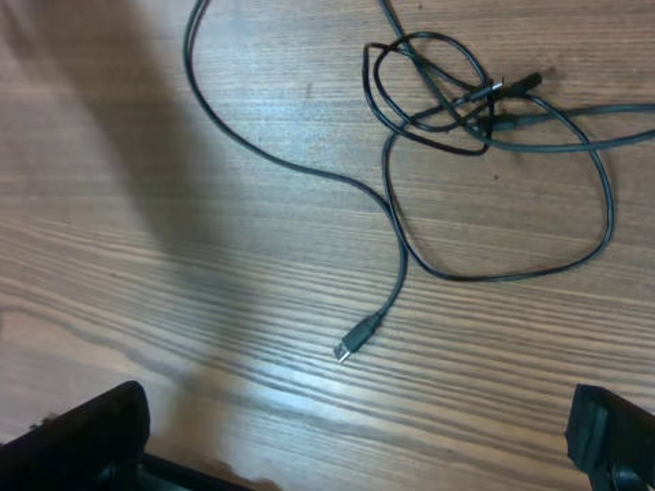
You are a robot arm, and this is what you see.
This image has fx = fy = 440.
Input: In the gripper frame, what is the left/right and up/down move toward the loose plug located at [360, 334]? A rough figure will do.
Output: It's 1 centimetre left and 13 centimetres down in the gripper's frame.
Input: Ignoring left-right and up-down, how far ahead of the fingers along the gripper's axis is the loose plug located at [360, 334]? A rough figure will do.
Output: 21 centimetres more.
